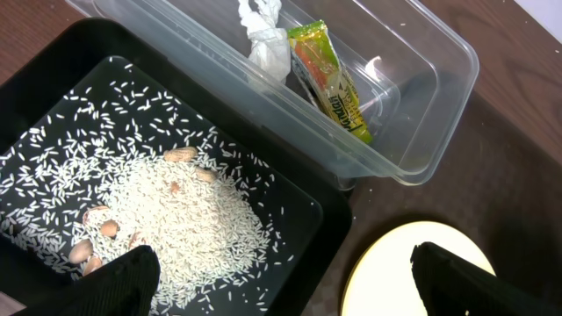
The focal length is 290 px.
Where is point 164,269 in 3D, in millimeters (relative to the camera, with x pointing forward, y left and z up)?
(233, 97, -90)

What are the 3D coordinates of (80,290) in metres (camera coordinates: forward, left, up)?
(0.067, 0.048, -0.031)

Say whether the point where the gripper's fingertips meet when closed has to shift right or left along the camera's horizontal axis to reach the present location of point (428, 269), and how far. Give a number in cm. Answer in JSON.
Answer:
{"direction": "right", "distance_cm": 4.2}

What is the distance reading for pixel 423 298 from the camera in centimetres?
8.2

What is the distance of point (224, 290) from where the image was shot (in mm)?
243

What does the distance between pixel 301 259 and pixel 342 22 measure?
23.0 centimetres

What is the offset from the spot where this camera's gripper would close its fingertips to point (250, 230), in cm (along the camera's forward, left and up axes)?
(16.1, 2.7, -3.1)

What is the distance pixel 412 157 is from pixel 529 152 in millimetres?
276

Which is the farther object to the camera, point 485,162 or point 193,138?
point 485,162

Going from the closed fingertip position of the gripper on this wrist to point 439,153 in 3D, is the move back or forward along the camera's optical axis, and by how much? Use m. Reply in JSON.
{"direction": "forward", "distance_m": 0.106}

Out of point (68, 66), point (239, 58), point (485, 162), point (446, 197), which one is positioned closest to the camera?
point (239, 58)

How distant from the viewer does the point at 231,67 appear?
0.190 metres

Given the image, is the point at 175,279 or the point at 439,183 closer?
the point at 175,279

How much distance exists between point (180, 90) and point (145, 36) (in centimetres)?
5.0

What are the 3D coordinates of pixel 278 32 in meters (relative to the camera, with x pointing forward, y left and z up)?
(0.251, 0.003, 0.112)

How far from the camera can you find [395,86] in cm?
31.2

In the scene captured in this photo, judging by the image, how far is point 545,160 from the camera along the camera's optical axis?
37.6 centimetres

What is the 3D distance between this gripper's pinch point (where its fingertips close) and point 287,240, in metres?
0.175

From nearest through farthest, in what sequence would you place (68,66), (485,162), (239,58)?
(239,58) → (68,66) → (485,162)

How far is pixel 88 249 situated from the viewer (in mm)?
221

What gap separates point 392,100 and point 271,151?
15.1 centimetres

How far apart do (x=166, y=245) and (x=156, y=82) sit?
0.470 feet

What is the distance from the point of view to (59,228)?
0.218 metres

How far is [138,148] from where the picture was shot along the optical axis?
242mm

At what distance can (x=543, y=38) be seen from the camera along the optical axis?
1.379ft

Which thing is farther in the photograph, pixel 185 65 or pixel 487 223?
pixel 487 223

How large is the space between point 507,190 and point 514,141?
0.221ft
